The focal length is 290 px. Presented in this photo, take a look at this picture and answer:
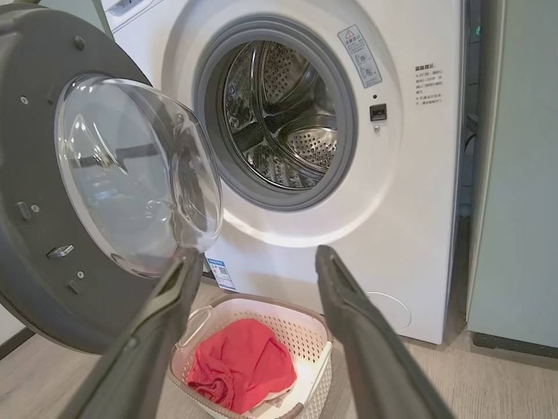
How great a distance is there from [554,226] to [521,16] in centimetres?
25.8

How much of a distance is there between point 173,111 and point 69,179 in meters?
0.186

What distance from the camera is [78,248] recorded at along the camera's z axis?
255mm

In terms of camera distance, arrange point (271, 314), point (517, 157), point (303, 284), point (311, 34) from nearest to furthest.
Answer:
1. point (517, 157)
2. point (311, 34)
3. point (271, 314)
4. point (303, 284)

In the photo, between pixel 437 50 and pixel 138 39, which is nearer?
pixel 437 50

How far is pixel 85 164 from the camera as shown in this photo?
29.0 centimetres

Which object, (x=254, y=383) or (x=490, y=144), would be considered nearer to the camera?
(x=490, y=144)

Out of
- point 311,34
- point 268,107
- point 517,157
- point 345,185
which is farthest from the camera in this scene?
point 268,107

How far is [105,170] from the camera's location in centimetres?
31.3

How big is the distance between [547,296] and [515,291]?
0.126ft

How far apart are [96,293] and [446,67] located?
0.452m

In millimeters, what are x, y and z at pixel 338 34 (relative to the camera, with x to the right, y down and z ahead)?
(79, -232, 382)

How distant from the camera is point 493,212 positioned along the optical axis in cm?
40.3

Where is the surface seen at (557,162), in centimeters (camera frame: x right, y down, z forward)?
(32.3, -5.5, 34.4)

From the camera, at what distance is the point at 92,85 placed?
1.006ft

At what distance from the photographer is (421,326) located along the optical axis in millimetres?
569

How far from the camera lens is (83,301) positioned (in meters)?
0.248

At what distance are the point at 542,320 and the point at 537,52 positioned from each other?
1.289 feet

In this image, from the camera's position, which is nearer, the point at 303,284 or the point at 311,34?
the point at 311,34

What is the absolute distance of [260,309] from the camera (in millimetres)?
615

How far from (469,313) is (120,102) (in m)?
0.631

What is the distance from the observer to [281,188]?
607mm

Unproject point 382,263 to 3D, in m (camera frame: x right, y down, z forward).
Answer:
(0.186, 0.099, 0.529)
